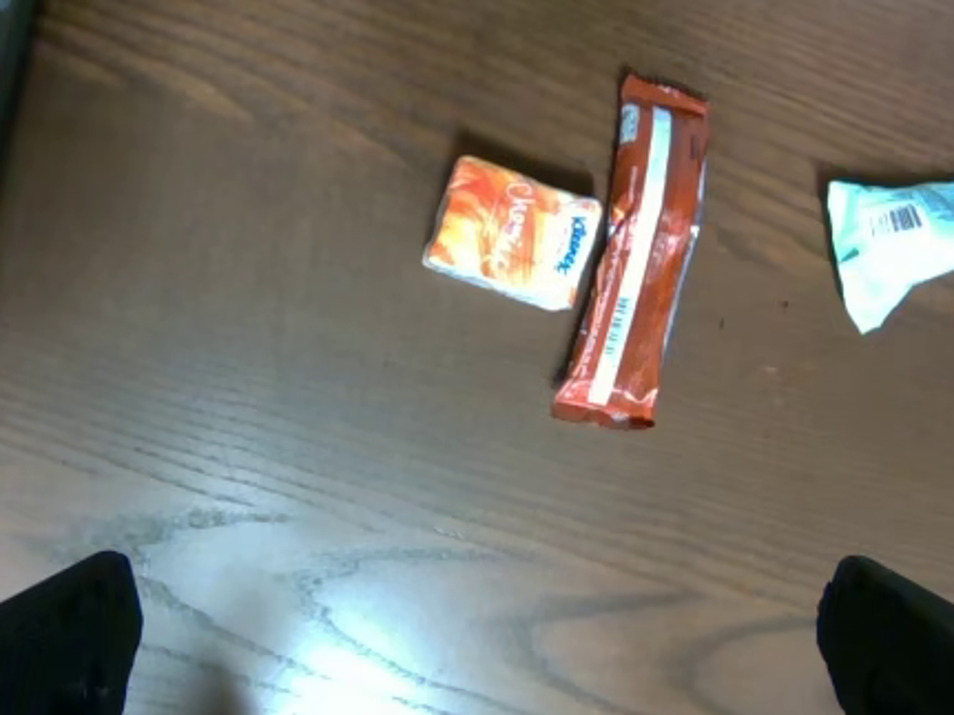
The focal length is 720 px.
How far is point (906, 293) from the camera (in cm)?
39.6
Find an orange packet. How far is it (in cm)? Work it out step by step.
Pixel: (609, 388)
Endpoints: (603, 423), (675, 90)
Apparent size = √((675 - 603)² + (423 - 90)²) = 341 px
Actual size ≈ 17.1 cm
Depth = focal length × actual size / apparent size = 720 × 17.1 / 341 = 36.1 cm
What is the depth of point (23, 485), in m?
0.34
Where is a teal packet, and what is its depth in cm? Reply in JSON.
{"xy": [924, 231], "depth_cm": 36.3}
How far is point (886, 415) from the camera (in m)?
0.40
